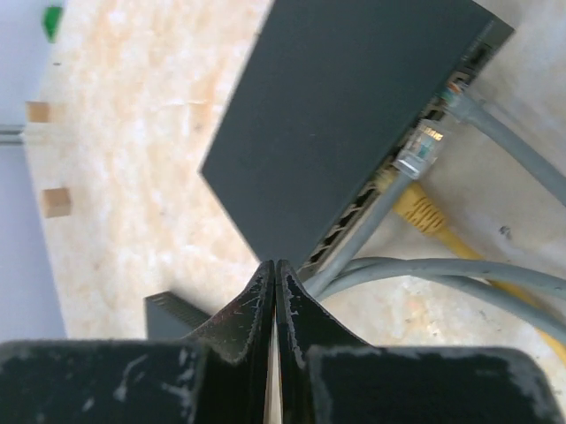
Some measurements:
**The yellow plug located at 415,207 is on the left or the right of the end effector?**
Right

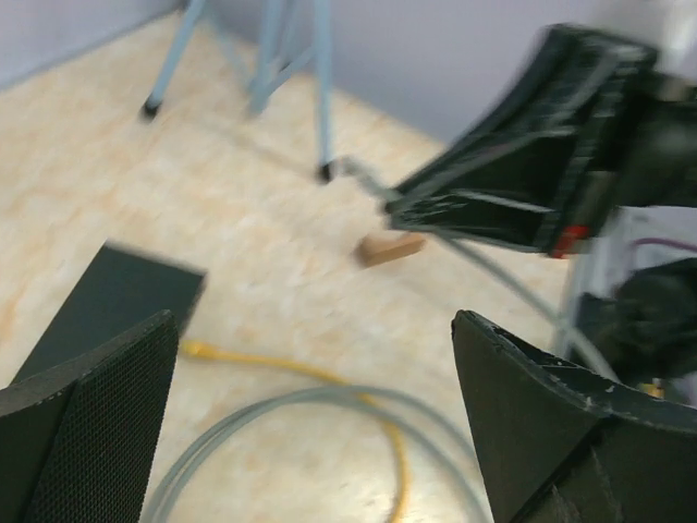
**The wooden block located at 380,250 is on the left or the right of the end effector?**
Right

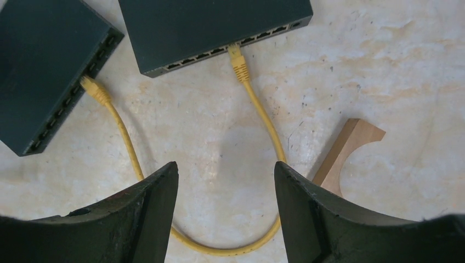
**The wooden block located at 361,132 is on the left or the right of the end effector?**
Right

